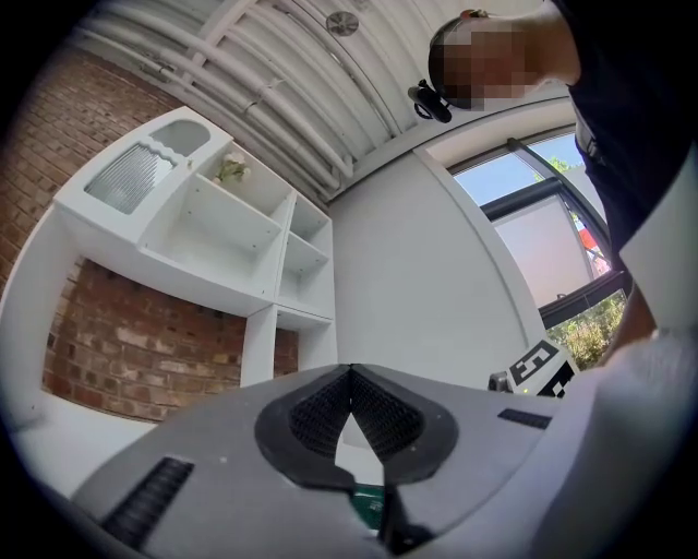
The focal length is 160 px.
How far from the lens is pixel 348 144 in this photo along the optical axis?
147.4cm

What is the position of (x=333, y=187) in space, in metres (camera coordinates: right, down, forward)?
(-0.168, -0.889, 1.483)

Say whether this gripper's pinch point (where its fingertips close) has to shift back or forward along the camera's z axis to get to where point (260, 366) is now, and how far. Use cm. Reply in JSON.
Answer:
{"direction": "forward", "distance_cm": 33.4}

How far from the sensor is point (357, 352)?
3.184 ft

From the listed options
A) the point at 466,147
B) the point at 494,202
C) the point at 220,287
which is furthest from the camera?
the point at 466,147

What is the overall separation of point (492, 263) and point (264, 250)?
1.131 metres

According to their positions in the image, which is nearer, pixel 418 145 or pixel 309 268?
pixel 309 268

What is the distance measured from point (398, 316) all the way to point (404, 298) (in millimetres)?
107

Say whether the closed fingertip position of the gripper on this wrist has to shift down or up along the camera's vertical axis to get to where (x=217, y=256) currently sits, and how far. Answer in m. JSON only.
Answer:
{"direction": "up", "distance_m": 0.152}

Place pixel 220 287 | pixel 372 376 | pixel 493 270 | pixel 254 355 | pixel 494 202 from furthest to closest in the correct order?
pixel 494 202, pixel 493 270, pixel 254 355, pixel 220 287, pixel 372 376

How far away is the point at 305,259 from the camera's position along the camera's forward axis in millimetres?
857

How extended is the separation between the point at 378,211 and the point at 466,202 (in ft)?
2.243

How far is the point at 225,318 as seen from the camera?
2.002ft

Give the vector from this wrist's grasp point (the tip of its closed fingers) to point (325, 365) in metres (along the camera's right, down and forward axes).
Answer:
(-0.112, 0.310, 0.529)

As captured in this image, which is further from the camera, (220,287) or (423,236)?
(423,236)

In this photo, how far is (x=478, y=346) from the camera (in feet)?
2.017

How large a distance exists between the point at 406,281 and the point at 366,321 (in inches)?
13.72

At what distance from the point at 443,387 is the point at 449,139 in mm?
1955

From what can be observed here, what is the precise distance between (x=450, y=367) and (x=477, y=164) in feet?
5.901

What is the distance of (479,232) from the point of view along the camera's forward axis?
0.778 metres

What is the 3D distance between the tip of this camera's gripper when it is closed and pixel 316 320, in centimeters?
56.9

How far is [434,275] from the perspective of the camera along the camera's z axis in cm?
86.9

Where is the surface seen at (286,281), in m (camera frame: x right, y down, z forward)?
(-0.360, 0.016, 0.888)

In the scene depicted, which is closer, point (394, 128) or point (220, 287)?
point (220, 287)

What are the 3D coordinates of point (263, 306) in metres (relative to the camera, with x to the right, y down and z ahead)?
(-0.302, 0.097, 0.530)

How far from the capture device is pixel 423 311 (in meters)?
0.835

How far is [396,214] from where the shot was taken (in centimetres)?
120.7
